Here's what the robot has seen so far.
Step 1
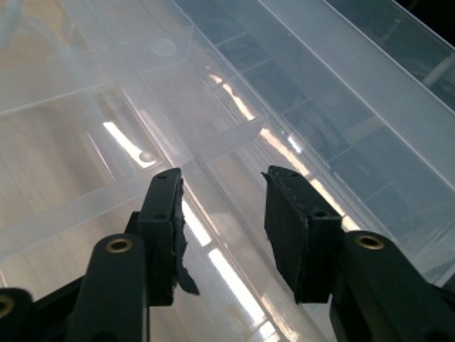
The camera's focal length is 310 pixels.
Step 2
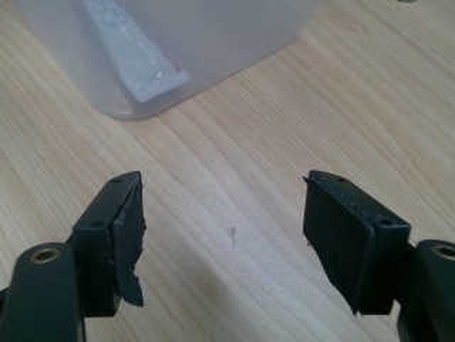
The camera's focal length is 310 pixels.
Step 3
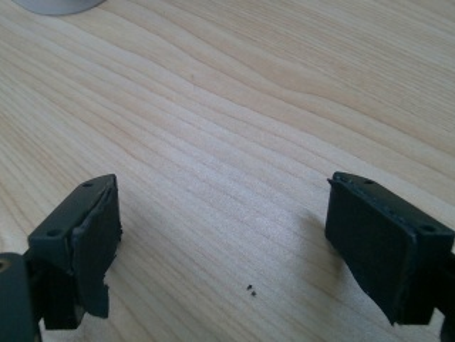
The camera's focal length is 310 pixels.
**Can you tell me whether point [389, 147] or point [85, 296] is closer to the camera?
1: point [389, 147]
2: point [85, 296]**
2

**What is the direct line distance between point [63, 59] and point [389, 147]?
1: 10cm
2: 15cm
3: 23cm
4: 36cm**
2

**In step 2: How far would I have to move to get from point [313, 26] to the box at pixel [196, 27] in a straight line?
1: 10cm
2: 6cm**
1

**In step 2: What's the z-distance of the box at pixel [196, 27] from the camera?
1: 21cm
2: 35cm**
1

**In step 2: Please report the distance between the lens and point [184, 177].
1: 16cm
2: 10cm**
1

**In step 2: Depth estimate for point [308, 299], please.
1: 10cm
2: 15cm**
2

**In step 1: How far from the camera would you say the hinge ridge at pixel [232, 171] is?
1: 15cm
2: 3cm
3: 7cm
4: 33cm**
4

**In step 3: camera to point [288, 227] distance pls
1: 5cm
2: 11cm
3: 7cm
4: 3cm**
2

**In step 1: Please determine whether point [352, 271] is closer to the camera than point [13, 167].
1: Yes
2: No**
1

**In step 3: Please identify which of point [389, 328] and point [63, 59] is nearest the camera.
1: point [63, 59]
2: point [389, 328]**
2

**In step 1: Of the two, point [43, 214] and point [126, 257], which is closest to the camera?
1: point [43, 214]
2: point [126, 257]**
2

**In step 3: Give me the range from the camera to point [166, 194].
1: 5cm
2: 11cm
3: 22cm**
2

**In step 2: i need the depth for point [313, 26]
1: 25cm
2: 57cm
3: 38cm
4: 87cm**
1

